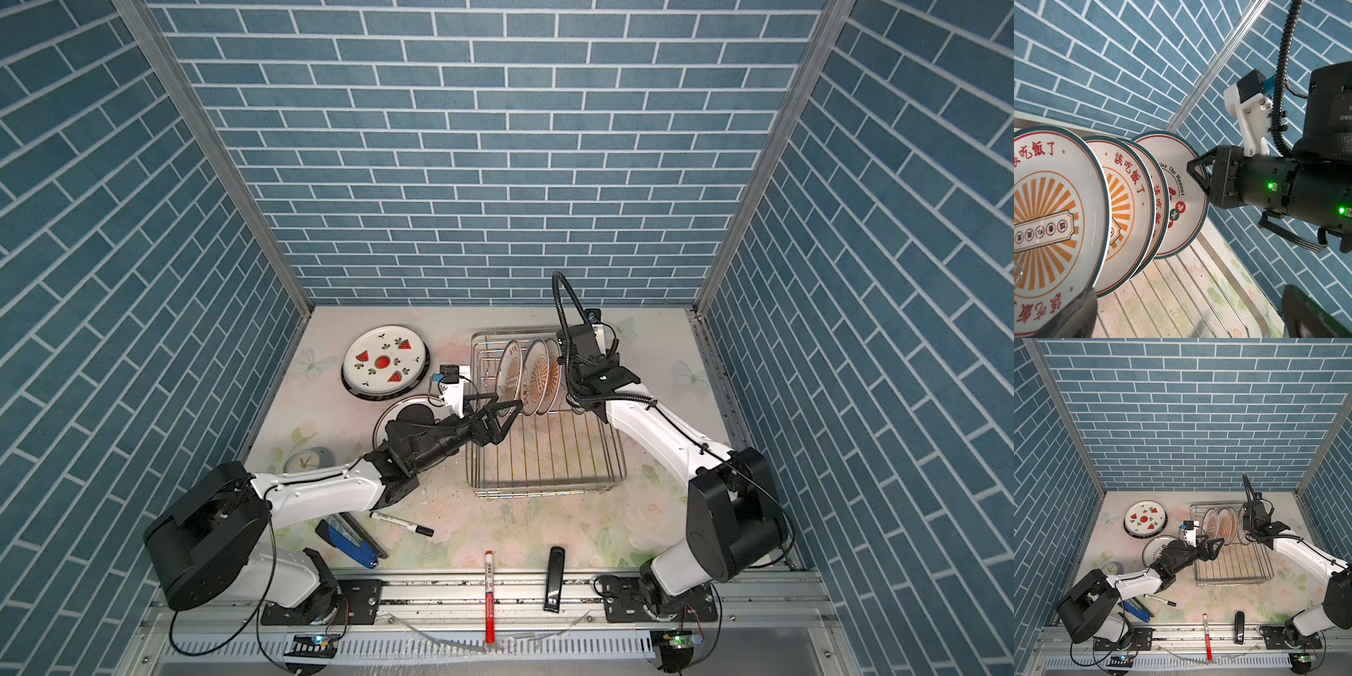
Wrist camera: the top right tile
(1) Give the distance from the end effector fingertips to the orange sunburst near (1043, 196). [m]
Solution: ~0.181 m.
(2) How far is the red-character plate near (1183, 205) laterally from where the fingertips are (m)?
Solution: 0.006 m to the left.
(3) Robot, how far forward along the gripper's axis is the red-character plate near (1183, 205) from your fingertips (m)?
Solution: ~0.206 m.
